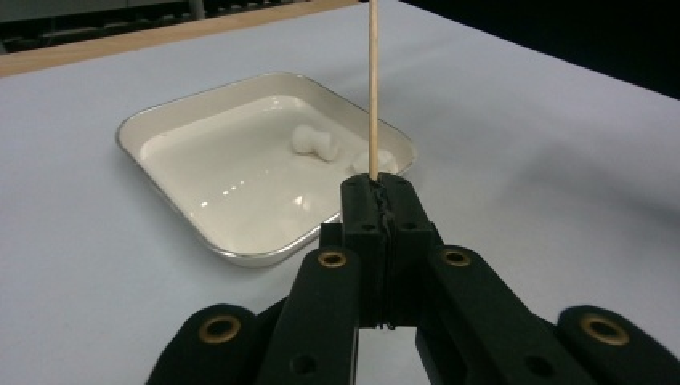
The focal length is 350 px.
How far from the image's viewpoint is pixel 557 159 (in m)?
0.277

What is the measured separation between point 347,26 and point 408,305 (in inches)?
16.96

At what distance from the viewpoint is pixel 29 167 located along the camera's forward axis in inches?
8.13

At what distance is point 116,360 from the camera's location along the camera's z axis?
0.137 m

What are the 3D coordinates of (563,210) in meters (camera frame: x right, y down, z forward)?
(0.152, 0.013, 0.233)

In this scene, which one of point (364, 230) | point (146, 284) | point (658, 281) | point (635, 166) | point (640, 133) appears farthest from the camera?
point (640, 133)

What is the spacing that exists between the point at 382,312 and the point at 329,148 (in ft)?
0.557

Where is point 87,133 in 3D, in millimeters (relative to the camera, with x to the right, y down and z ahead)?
(-171, -40, 234)

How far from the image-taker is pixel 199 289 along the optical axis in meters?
0.163

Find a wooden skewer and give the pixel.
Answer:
(372,89)

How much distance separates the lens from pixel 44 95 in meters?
0.261

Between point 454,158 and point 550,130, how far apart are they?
0.118 meters

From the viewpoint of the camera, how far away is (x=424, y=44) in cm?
42.8

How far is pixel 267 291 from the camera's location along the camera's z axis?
166mm

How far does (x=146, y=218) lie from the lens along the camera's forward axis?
0.618ft

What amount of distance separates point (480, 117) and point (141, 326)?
295 mm

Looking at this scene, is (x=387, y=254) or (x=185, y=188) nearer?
(x=387, y=254)
